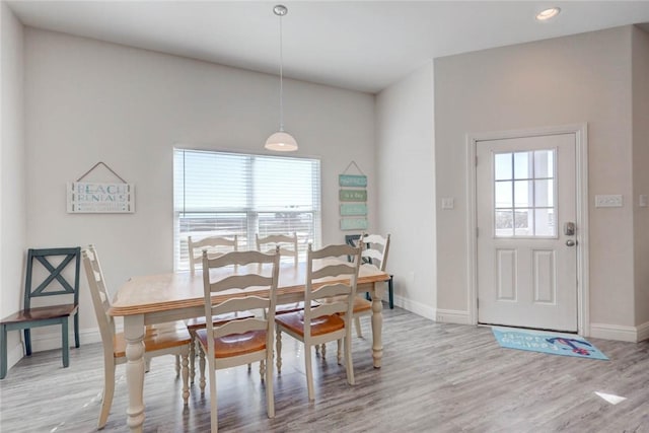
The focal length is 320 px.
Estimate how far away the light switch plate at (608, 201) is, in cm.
305.1
